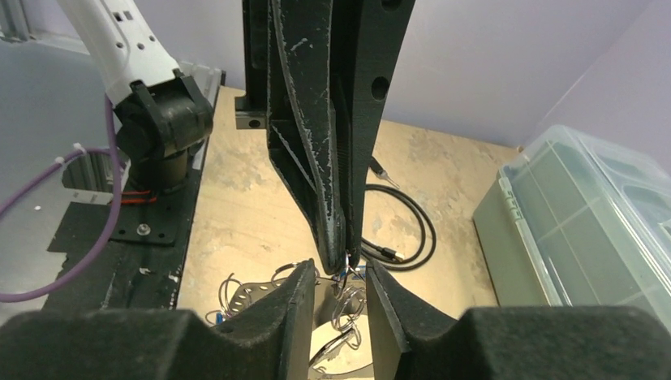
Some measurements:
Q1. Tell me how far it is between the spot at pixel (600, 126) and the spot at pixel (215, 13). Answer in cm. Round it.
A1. About 77 cm.

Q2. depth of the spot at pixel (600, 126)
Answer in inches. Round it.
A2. About 28 in.

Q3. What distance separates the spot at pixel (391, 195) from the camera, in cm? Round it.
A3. About 60 cm.

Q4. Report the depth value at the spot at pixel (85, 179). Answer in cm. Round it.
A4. About 43 cm.

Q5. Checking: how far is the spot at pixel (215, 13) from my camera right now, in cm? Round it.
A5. About 59 cm.

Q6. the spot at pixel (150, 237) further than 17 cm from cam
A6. Yes.

